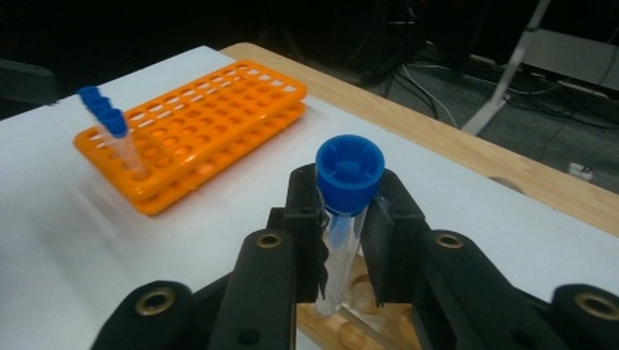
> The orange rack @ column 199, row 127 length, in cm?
roughly 23.9 cm
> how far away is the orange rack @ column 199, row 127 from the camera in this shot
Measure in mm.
roughly 341 mm
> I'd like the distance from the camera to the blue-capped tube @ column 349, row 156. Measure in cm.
roughly 8.3 cm
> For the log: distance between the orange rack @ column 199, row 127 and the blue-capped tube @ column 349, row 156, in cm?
roughly 29.1 cm
